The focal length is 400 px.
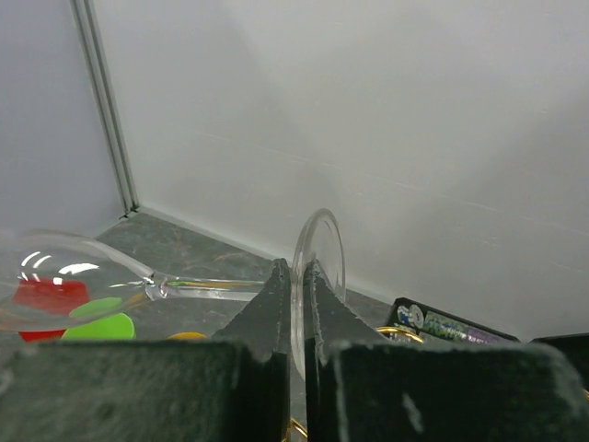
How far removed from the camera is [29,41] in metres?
0.74

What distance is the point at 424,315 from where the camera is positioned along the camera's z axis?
2.136 ft

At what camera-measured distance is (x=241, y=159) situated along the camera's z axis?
804mm

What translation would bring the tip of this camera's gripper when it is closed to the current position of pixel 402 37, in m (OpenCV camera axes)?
(0.151, -0.277, 0.407)

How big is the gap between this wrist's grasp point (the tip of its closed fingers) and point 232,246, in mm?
756

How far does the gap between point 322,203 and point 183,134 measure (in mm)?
338

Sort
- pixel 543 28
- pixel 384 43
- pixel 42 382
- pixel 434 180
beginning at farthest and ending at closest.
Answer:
pixel 434 180 → pixel 384 43 → pixel 543 28 → pixel 42 382

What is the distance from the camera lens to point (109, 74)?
0.87 meters

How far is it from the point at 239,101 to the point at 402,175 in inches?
12.92

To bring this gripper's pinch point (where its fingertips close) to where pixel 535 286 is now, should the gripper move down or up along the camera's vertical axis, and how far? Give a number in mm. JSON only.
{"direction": "down", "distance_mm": 89}

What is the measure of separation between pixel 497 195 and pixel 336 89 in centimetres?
29.9

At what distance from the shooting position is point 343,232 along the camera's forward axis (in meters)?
0.77

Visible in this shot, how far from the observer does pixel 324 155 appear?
708mm

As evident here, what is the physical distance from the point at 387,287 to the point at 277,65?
0.46 meters

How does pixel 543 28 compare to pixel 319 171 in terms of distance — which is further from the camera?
pixel 319 171

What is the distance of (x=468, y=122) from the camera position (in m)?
0.57

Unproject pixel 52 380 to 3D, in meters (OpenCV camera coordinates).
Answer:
(-0.020, 0.013, 0.033)

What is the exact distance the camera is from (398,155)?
0.64m

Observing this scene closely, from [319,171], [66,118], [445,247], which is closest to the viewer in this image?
[445,247]

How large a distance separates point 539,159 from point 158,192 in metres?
0.81

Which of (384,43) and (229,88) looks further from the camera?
(229,88)

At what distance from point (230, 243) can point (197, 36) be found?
0.42 metres

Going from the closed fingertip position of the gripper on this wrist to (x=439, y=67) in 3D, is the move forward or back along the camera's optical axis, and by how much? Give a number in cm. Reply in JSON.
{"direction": "forward", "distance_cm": 40.1}

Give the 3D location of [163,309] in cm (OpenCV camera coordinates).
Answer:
(-24.0, 16.3, 73.3)

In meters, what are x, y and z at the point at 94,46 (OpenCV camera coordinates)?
(-0.413, -0.361, 0.827)

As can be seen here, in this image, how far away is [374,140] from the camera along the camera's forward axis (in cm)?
64.8
